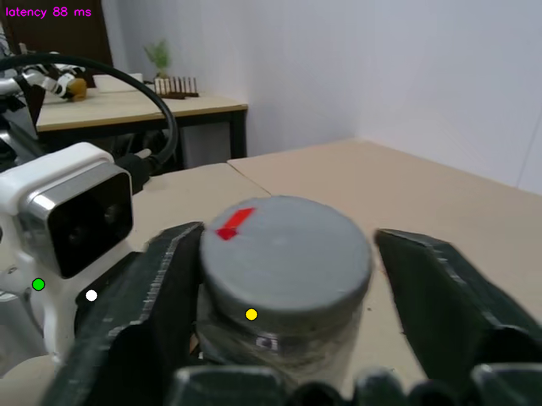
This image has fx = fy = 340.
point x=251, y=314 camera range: 7.4 cm
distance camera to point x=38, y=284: 13.6 cm
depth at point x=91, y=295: 15.2 cm
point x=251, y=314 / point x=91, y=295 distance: 11.1 cm
